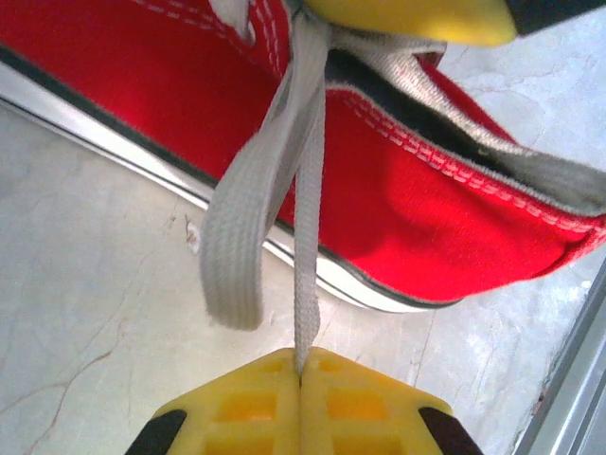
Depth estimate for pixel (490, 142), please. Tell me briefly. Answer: The range from the camera to pixel (490, 142) is 0.089 m.
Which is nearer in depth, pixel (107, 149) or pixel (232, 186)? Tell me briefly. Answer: Pixel (107, 149) and pixel (232, 186) differ in depth, and the closer of them is pixel (232, 186).
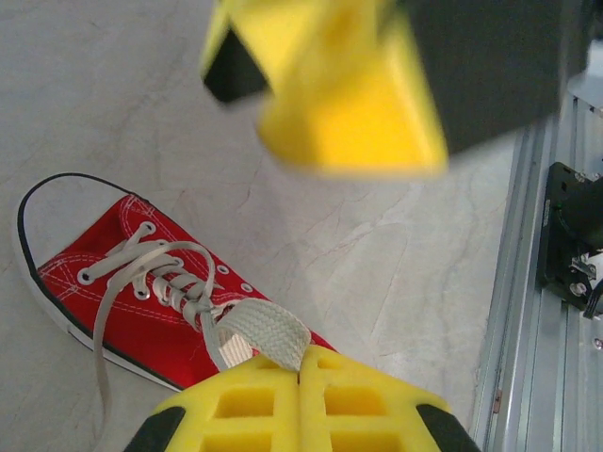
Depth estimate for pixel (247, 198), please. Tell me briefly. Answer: The range from the camera to pixel (247, 198) is 0.315 m.
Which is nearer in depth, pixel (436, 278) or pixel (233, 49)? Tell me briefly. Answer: Pixel (436, 278) and pixel (233, 49) differ in depth, and the closer of them is pixel (233, 49).
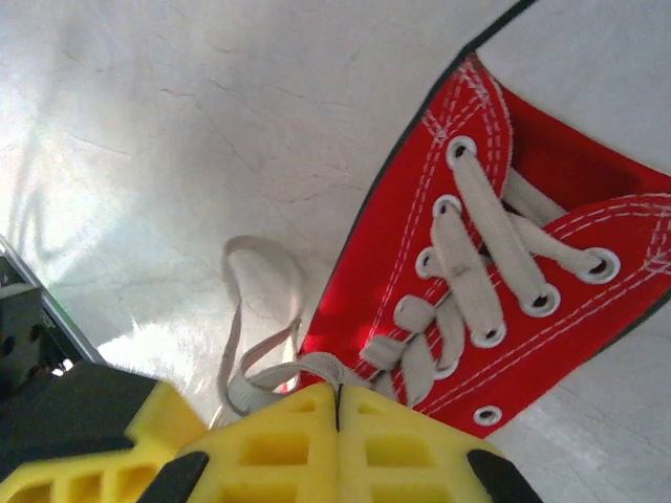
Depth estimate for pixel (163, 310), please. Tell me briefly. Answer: The range from the camera to pixel (163, 310) is 0.276 m.
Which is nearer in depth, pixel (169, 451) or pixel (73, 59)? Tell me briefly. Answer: Pixel (169, 451) and pixel (73, 59) differ in depth, and the closer of them is pixel (169, 451).
